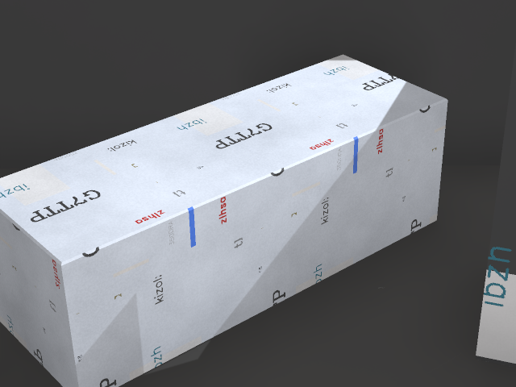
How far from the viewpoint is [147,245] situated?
0.38m

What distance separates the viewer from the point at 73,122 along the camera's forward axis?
1.761 ft

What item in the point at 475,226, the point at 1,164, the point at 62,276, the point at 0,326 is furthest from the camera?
the point at 1,164

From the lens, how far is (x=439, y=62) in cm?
51.5

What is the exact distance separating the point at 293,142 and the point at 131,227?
0.09 m

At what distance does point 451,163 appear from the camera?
547mm

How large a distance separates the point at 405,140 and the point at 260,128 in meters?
0.07

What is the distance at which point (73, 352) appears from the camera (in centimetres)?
37.3

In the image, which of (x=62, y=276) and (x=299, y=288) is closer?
(x=62, y=276)

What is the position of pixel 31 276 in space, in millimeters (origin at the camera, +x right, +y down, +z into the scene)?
(-88, 32, 381)

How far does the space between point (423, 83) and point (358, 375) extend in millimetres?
186

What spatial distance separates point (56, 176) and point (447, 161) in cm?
23.5

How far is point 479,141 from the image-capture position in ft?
1.77

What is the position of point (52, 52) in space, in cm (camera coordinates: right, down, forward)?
(-10.8, -7.4, 51.6)

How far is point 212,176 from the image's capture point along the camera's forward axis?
403 millimetres

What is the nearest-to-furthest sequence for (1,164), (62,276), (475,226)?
(62,276)
(475,226)
(1,164)

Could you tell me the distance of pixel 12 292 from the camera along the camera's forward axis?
40.5cm

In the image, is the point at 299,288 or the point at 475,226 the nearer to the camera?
the point at 299,288

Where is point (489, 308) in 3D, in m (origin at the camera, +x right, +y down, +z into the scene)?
(0.092, 0.046, 0.392)

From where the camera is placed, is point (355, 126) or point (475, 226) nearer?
point (355, 126)

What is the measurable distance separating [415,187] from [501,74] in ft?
0.30

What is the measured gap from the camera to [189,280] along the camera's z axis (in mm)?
398

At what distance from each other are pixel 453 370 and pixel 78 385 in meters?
0.15
